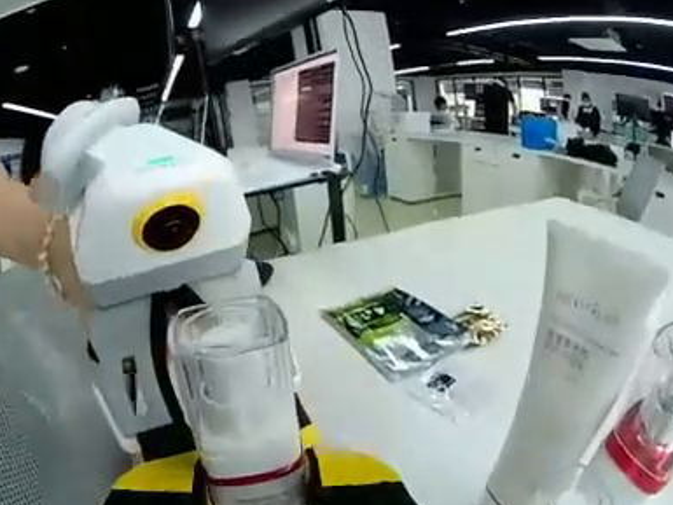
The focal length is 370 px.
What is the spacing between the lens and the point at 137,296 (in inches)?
5.52

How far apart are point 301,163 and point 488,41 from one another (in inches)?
215.76

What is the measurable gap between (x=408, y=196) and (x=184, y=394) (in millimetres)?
3863

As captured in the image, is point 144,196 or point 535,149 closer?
point 144,196

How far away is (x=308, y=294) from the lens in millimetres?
515

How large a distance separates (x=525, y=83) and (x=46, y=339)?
6121 mm

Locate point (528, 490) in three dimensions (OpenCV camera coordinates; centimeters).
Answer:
(11.0, 11.7, 14.6)

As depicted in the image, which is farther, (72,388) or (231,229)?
(72,388)

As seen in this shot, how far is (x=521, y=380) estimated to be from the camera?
31.5cm

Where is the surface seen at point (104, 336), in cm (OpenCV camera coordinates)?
(-9.8, 3.5, 13.1)

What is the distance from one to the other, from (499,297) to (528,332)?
88 mm

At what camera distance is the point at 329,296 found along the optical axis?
506mm

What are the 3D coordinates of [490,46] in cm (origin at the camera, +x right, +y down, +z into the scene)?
(249.3, -312.7, 466.4)

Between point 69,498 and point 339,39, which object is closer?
point 69,498

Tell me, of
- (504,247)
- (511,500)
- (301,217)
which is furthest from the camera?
(301,217)

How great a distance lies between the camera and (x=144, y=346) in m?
0.137

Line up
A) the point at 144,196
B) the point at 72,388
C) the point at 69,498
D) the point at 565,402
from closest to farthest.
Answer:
the point at 144,196, the point at 565,402, the point at 69,498, the point at 72,388

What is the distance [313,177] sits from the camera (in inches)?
27.54

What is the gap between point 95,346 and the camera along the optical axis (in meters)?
0.128

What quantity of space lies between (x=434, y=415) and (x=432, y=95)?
5.728 metres

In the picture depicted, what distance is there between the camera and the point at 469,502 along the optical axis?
0.201 m

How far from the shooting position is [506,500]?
0.160m

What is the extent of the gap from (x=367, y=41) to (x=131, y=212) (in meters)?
5.052
